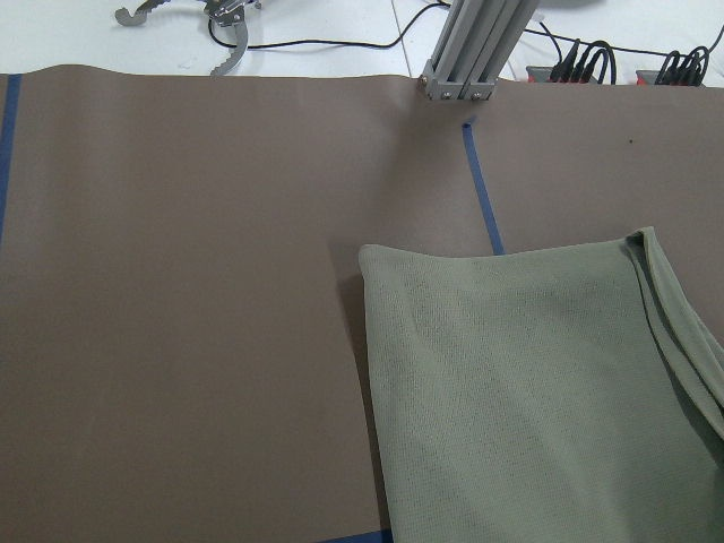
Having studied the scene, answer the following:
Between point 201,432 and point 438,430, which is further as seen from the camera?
point 438,430

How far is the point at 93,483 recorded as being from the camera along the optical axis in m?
0.332

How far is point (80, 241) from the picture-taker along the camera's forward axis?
0.396 m

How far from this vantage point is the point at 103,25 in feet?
2.029

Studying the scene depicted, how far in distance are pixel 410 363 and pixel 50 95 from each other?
0.375 metres

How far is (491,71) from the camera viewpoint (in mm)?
500

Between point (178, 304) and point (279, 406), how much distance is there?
0.351ft

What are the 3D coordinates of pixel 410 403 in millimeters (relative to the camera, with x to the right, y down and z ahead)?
(35, 94, 386)

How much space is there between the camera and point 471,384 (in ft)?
1.324

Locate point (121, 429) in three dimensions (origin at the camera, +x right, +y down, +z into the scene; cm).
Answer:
(-15.9, 10.2, 34.8)

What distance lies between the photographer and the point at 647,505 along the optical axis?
0.389 metres

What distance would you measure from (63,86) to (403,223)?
0.314 metres

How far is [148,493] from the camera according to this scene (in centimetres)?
33.5

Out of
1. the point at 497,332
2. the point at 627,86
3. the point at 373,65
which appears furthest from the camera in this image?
the point at 373,65

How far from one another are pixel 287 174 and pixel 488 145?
19.9cm

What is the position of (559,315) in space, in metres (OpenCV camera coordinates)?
(0.167, 0.034, 0.447)

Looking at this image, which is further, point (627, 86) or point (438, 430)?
point (627, 86)

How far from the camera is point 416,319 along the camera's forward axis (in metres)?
0.418

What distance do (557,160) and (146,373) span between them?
16.50 inches

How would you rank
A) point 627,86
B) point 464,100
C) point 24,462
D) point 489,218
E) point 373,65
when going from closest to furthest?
point 24,462
point 489,218
point 464,100
point 627,86
point 373,65

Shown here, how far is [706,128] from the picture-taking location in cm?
58.6

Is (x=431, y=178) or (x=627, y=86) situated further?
(x=627, y=86)
